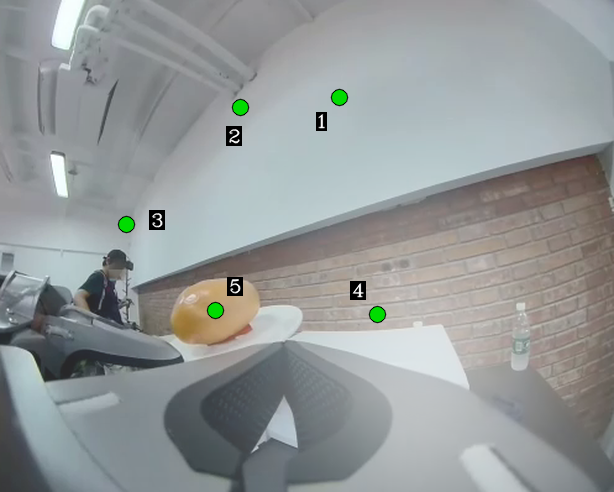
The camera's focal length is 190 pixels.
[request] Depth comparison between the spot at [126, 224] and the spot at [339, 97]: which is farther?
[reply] Looking at the spot at [126, 224] and the spot at [339, 97], the one further back is the spot at [126, 224].
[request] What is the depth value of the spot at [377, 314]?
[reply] The distance between the camera and the spot at [377, 314] comes out to 29.2 inches.
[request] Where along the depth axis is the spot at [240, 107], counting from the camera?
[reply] The camera depth at the spot at [240, 107] is 47.6 inches.
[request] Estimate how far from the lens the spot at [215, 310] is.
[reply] The spot at [215, 310] is at a depth of 6.2 inches.
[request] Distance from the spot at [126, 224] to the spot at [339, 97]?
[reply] A string stretched from the spot at [339, 97] to the spot at [126, 224] would measure 194.1 inches.
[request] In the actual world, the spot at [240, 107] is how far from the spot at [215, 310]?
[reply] Going straight from the spot at [240, 107] to the spot at [215, 310] covers 63.1 inches.
